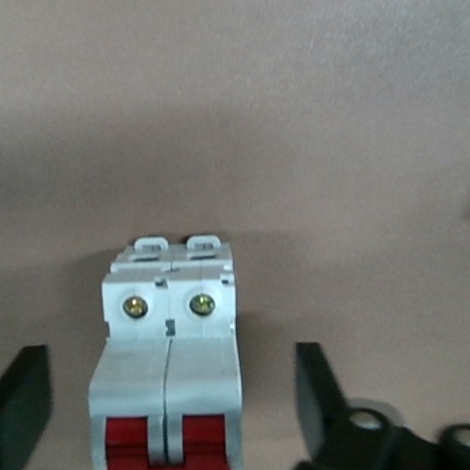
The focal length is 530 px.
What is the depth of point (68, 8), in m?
0.167
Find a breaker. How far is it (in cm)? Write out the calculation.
Position in the image: (165, 389)
Edge pixels: (98, 365), (239, 365)
Apparent size = 239 - 98 = 141 px
Physical size ≈ 3.5 cm
Distance from the camera = focal length * physical size / apparent size = 530 * 3.5 / 141 = 13.2 cm
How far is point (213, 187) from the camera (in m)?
0.176
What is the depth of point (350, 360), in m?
0.185
